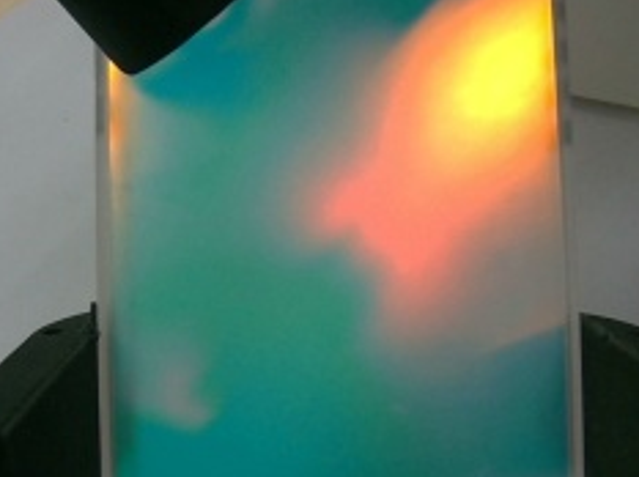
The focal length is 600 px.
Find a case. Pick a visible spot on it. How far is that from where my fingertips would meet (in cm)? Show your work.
Where the fingertips would meet: pixel (338, 344), depth ≈ 11.4 cm
Case: pixel (324, 387), depth ≈ 8.2 cm
Forward = object depth - fingertip depth = 8.2 - 11.4 = -3.2 cm
Right of the fingertips ≈ -0.5 cm
Down from the fingertips ≈ 0.4 cm
Straight-line distance = √(forward² + right² + down²) = √((-3.2)² + (-0.5)² + 0.4²) = 3.3 cm
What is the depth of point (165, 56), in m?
0.08
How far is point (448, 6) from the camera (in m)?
0.08
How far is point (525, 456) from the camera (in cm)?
8.3
